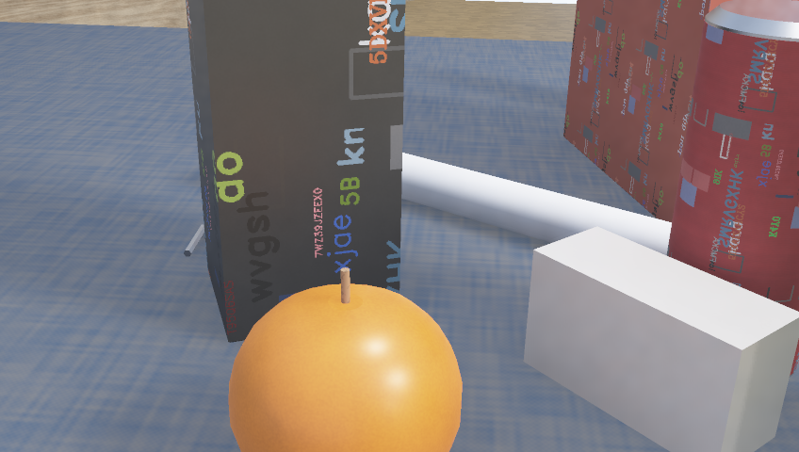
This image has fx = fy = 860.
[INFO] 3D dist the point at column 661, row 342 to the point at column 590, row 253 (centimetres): 5
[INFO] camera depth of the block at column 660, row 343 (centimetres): 28
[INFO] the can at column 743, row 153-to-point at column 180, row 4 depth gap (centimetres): 333
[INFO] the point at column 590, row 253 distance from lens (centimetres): 31
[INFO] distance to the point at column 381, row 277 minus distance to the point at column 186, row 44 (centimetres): -47
